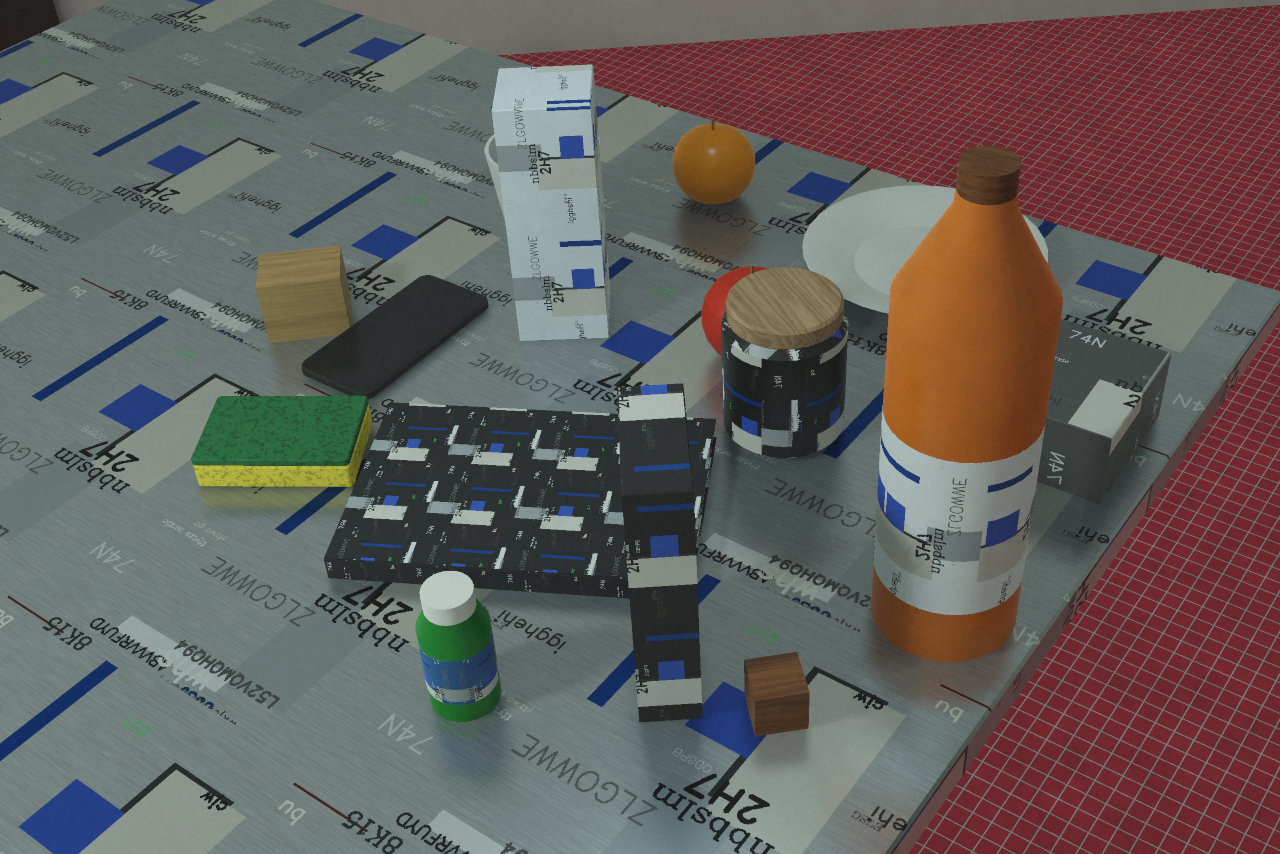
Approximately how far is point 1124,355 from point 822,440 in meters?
0.210

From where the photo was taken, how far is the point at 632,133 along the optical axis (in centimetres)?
143.2

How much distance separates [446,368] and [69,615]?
0.327 metres

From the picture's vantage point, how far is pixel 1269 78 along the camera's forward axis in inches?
130.09

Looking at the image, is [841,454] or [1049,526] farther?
[841,454]

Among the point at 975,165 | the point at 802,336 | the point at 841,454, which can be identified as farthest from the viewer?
the point at 841,454

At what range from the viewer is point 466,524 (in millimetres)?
1006

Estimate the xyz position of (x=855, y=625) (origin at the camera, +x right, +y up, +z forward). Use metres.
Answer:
(0.131, -0.121, 0.944)

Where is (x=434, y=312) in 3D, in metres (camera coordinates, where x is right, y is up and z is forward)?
(-0.160, 0.089, 1.210)

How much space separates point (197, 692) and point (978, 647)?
1.525 feet

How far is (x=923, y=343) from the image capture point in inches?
30.93

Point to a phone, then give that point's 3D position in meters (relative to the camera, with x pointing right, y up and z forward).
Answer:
(394, 336), at (-0.188, 0.069, 1.188)

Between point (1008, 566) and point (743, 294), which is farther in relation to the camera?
point (743, 294)

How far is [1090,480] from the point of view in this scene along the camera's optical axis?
1008 millimetres

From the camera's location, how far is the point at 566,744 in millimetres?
884

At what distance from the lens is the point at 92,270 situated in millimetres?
1297

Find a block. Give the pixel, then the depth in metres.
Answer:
[303, 294], 1.180 metres

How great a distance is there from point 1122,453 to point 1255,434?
5.041 feet

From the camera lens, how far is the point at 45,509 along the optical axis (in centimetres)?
106.5
